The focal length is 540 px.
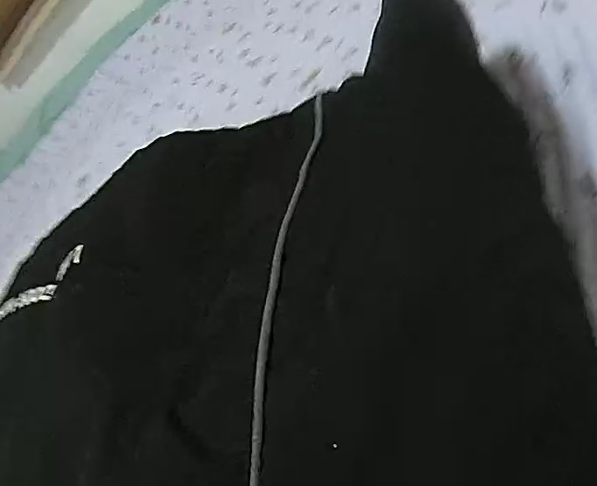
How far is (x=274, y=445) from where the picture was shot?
4.97 inches

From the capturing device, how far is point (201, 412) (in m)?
0.146

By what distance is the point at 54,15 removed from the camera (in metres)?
0.970

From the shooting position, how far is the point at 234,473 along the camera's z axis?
0.127m

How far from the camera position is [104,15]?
38.36 inches
